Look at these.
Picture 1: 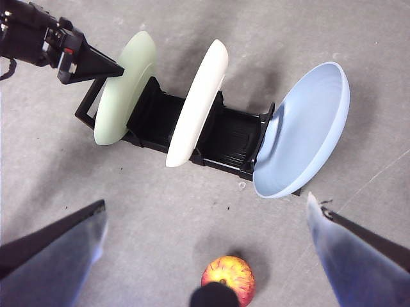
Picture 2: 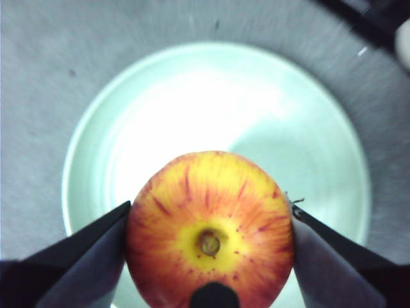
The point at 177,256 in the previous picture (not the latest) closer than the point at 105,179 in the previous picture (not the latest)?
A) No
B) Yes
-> B
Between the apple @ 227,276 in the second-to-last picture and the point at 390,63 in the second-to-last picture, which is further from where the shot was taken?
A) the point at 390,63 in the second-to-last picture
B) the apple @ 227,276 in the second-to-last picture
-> A
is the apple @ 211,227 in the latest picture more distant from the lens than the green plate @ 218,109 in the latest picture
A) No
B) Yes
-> A
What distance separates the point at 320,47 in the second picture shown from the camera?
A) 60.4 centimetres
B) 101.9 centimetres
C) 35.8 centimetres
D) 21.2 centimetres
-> D
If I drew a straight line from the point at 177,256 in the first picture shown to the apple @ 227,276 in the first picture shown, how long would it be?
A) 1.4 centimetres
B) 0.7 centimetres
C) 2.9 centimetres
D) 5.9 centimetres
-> C
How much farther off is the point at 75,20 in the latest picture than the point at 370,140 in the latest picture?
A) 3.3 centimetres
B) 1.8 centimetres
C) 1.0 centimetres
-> A
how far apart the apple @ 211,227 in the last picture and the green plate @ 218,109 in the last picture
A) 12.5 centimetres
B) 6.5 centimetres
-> A
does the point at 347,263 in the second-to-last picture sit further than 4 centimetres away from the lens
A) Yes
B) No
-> A
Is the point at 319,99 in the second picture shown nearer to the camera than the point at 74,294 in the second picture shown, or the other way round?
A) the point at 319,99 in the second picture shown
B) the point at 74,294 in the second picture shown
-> B
